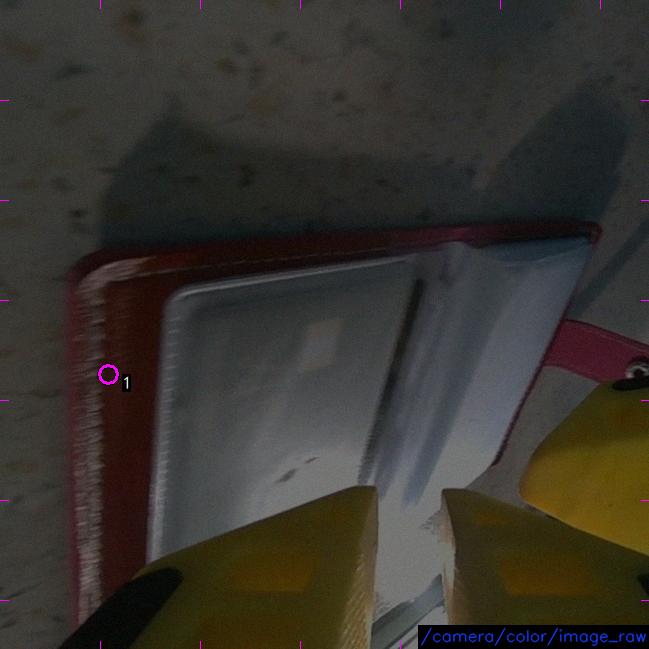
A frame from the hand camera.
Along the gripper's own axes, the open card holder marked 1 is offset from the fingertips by 42 mm to the left, 31 mm up and 4 mm back.
